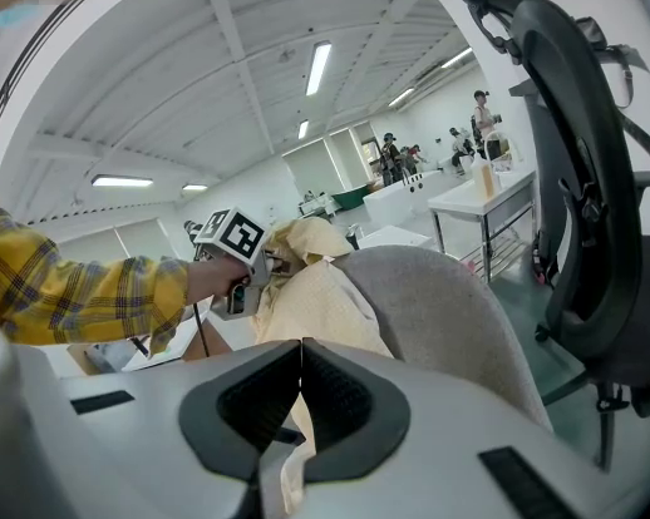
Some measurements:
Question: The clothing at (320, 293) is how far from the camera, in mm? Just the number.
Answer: 273

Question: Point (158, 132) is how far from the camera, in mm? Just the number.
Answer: 1652

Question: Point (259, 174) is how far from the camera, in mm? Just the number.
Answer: 4437

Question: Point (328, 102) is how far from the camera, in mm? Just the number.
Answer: 3524

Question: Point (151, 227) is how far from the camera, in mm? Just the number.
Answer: 3777

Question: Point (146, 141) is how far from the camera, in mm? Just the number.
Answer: 1626

